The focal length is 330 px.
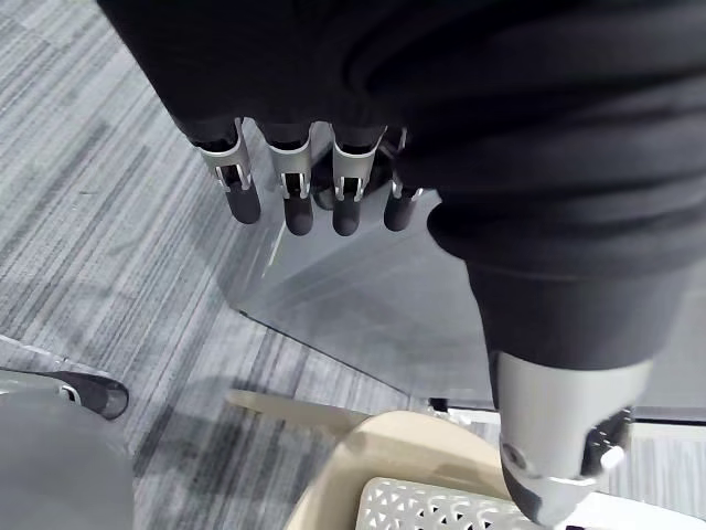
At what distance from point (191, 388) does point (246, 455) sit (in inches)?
6.00

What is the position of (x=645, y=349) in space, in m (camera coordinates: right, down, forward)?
(0.059, 0.015, 0.068)

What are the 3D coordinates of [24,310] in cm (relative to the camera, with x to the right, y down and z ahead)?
(-47.2, 4.9, 46.6)

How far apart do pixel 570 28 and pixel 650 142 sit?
0.061 ft

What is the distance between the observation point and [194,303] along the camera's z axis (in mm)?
591

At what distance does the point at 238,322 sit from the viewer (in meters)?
0.624

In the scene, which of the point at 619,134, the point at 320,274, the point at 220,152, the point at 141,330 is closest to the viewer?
the point at 619,134

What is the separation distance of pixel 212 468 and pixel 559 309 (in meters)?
0.638

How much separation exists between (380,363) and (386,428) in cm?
42.5

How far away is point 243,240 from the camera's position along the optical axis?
0.666 m

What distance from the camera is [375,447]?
24.5cm

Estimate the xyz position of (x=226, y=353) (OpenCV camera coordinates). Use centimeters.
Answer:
(-24.0, 14.1, 60.0)

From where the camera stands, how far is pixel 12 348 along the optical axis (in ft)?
1.469

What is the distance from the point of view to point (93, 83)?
1.911 ft

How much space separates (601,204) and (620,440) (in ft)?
0.236

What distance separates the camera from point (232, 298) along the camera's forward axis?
628mm

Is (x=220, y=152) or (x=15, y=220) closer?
(x=220, y=152)

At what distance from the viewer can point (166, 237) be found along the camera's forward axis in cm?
59.0

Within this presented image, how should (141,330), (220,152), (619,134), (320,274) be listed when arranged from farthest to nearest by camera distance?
(141,330) → (320,274) → (220,152) → (619,134)

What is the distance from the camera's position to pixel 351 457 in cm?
23.5

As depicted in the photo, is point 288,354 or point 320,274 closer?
point 320,274

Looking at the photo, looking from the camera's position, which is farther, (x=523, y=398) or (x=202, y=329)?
(x=202, y=329)
